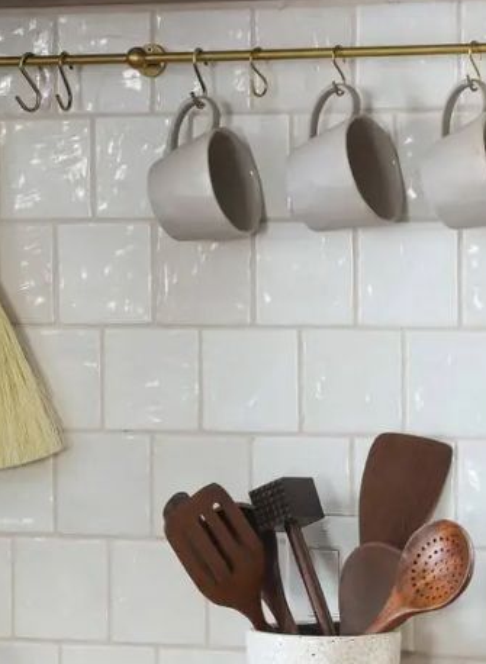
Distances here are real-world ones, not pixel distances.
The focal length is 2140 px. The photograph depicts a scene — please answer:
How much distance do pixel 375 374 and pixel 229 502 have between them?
0.75 ft

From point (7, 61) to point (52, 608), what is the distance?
2.14 feet

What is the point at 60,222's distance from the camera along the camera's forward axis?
8.34 feet

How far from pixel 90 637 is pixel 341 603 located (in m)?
0.34

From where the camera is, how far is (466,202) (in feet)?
7.54

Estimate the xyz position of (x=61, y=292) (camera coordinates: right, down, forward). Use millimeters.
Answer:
(-216, -47, 2544)

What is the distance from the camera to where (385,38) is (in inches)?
95.6

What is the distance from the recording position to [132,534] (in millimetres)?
2527

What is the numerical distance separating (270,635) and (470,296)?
45 centimetres

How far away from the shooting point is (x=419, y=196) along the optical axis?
2.42 metres

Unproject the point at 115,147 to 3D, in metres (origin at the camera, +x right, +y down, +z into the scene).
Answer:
(-0.15, -0.22, 2.52)

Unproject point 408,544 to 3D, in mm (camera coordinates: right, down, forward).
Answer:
(178, 229, 2335)

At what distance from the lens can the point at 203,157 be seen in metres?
2.37

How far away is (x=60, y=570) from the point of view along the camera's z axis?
255cm

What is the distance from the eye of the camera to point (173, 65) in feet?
8.18

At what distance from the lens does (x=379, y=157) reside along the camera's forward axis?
2.41 m

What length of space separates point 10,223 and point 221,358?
31cm

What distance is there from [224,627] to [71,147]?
1.94 feet
